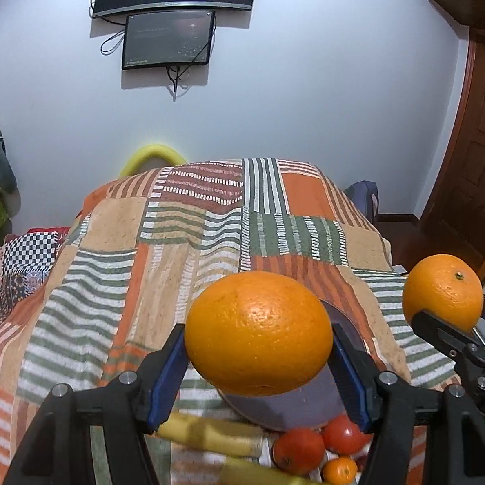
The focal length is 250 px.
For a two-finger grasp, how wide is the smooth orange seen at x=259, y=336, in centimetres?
6.1
